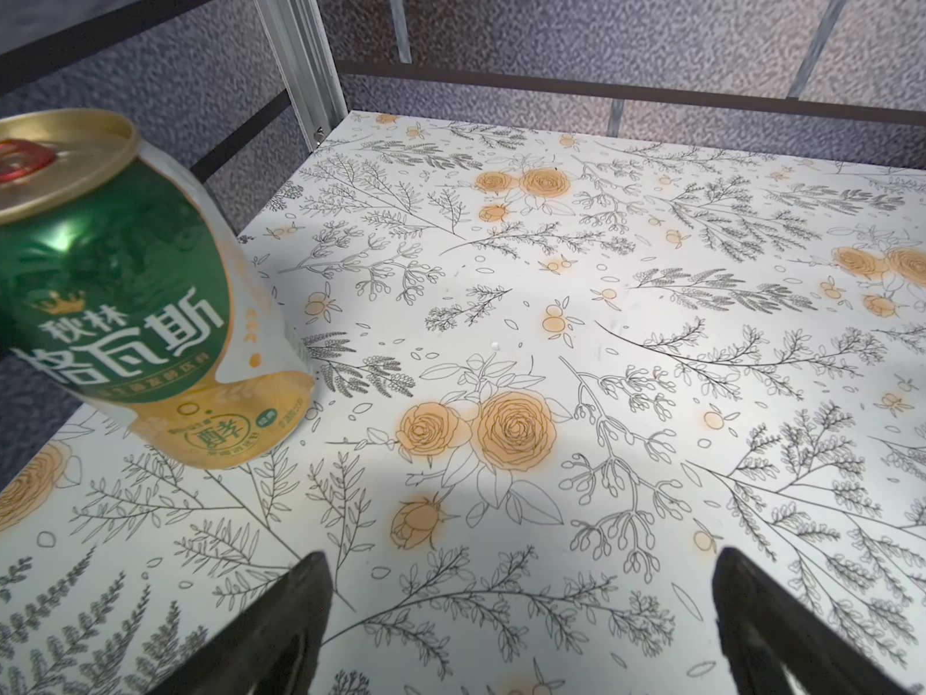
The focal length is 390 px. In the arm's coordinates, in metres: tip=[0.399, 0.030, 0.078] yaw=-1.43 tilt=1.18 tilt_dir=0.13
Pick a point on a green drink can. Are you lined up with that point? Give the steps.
Green drink can: pixel (118, 300)
Where the gripper would land if lowered straight down: (514, 611)
Gap right in the image ≈ -0.104 m
Gap up in the image ≈ 0.051 m
Image right, in the arm's axes = (cos(yaw), sin(yaw)) = (cos(-1.43), sin(-1.43)) = (0.140, -0.990)
Image up, in the arm's axes = (-sin(yaw), cos(yaw)) = (0.990, 0.140)
Move = gap right × image right + gap up × image up = -0.104 × (0.140, -0.990) + 0.051 × (0.990, 0.140) = (0.036, 0.110) m
New position = tip + move = (0.399, 0.030) + (0.036, 0.110) = (0.435, 0.140) m
Length of the move = √(0.036² + 0.110²) = 0.116 m
Lined up (within 0.02 m)? 0.116 ≥ 0.02, so no
